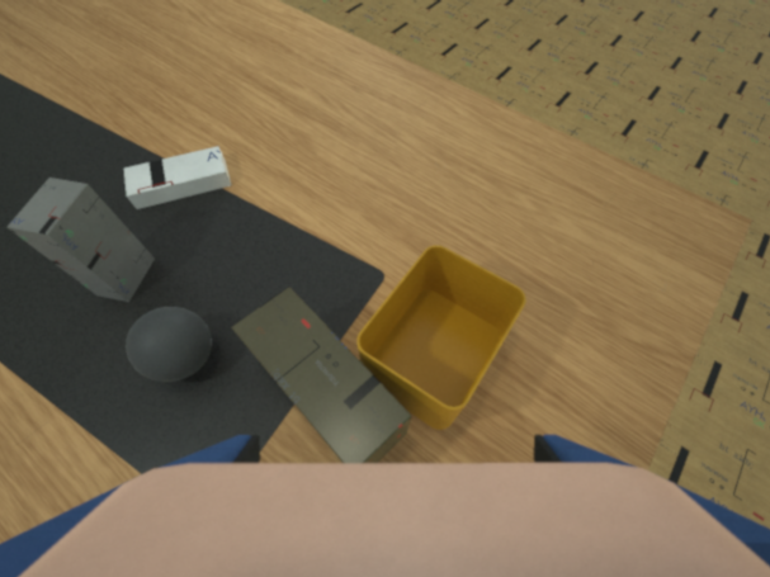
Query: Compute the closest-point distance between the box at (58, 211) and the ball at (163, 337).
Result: Approximately 53 millimeters
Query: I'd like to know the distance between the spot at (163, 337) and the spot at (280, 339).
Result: Approximately 86 millimeters
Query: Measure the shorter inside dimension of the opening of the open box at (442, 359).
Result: Approximately 80 millimeters
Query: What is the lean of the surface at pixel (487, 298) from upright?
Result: Approximately 0°
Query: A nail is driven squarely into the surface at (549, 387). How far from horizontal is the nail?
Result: Approximately 90°
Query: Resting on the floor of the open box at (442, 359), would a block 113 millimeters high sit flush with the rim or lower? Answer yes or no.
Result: No
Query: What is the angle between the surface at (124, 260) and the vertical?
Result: Approximately 0°
